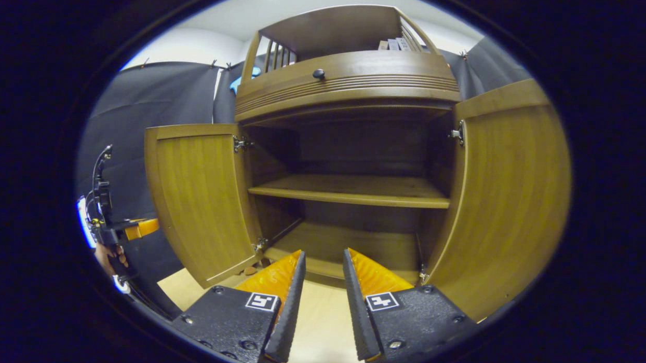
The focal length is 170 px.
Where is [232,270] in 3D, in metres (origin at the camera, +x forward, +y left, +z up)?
(0.415, 0.299, -0.329)

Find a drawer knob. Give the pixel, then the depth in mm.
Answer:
(319,74), 271 mm

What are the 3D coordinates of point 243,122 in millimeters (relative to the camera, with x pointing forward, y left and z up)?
(389, 213, 184)

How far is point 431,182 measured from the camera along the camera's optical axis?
0.43 metres

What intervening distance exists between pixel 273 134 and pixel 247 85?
0.23 m

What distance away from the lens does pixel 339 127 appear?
613 mm

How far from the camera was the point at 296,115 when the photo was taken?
366mm

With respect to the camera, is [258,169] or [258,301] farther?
[258,169]

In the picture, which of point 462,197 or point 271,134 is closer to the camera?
point 462,197

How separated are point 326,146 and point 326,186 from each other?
0.874 ft

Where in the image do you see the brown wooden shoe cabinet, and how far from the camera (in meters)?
[347,79], 0.271 meters

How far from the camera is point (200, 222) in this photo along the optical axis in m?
0.34

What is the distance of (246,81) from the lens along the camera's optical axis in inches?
14.37

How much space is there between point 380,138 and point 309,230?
0.54m

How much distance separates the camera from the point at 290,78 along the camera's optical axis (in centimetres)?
31.6

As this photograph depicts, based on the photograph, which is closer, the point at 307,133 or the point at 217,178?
the point at 217,178

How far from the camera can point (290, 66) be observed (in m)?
0.31

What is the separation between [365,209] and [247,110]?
0.60m

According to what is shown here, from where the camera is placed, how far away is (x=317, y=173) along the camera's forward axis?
636mm
